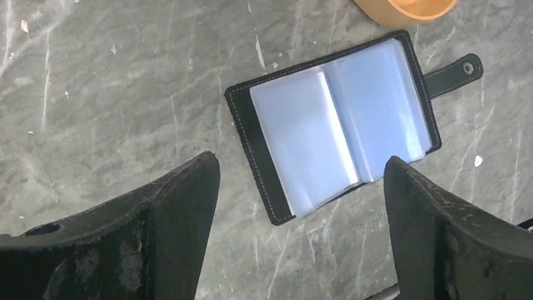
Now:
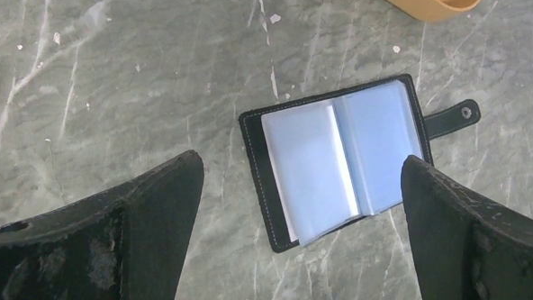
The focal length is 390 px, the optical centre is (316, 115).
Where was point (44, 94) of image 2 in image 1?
[20, 85]
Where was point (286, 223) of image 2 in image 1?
[285, 197]
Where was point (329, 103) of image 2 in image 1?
[320, 69]
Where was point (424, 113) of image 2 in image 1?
[424, 71]
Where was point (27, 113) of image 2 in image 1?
[5, 107]
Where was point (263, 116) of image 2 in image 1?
[251, 89]
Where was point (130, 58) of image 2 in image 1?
[105, 40]
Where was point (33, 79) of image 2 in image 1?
[6, 71]
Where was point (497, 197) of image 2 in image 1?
[506, 153]
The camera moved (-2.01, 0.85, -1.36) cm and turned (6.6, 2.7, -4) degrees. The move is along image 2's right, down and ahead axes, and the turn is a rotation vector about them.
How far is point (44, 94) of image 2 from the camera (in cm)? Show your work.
Match in image 1: (20, 85)
Lens distortion: small
Without the rotation = (20, 85) rotated by (-6.6, -2.7, 4) degrees = (-7, 108)
Shift in x = -7 - 44 = -51 px
Pixels from centre = -7 - 316 = -323 px
Depth = (focal length × move right - pixels from centre × move ahead) / shift = (390 × (-2.01) - (-323) × (-1.36)) / (-51) = (-783.9 - 439.28) / (-51) = -1223.18 / (-51) = 24.0 cm
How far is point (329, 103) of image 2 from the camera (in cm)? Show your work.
Match in image 1: (320, 69)
Lens distortion: small
Without the rotation = (320, 69) rotated by (-6.6, -2.7, 4) degrees = (303, 114)
Shift in x = 303 - 329 = -26 px
Pixels from centre = 303 - 316 = -13 px
Depth = (focal length × move right - pixels from centre × move ahead) / shift = (390 × (-2.01) - (-13) × (-1.36)) / (-26) = (-783.9 - 17.68) / (-26) = -801.58 / (-26) = 30.8 cm
